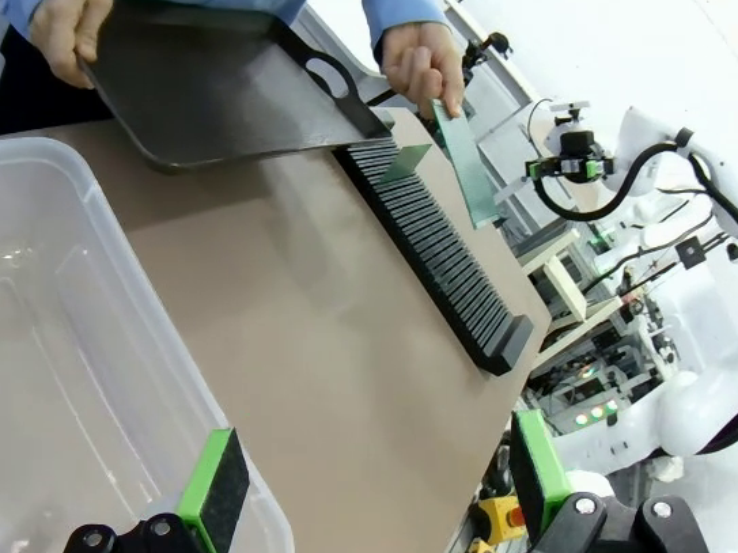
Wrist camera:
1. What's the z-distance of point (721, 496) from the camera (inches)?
106.9
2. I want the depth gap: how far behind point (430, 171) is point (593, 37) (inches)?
89.4
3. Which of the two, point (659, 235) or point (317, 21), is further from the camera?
point (659, 235)
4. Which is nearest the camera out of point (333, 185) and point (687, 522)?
point (687, 522)
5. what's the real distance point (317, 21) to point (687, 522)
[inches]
47.8
